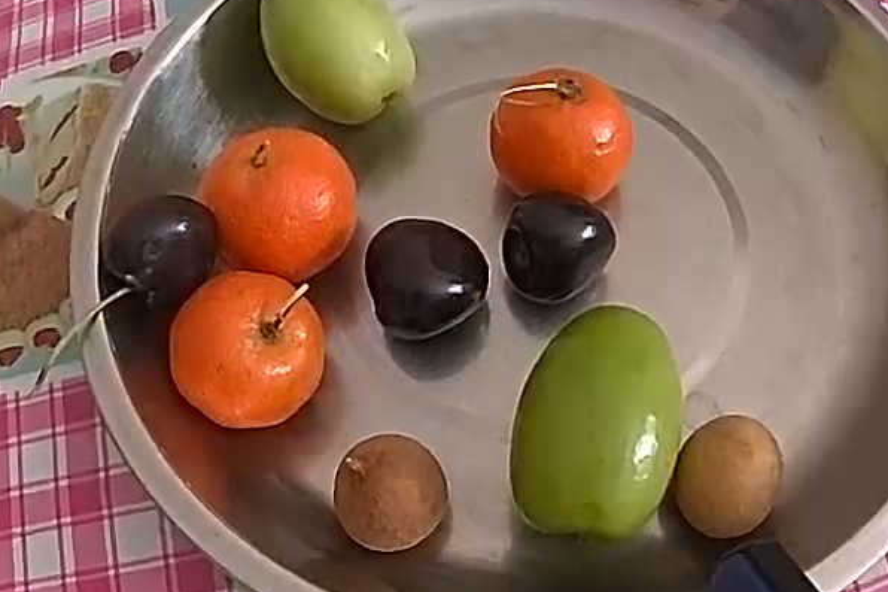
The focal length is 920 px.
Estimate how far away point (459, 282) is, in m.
0.210
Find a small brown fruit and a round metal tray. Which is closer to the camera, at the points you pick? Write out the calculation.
Small brown fruit: at (392, 483), depth: about 18.6 cm
Round metal tray: at (797, 208), depth: about 22.2 cm
Comparison: 18.6 < 22.2
Answer: small brown fruit
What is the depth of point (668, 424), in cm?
17.5
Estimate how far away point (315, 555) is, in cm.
18.8
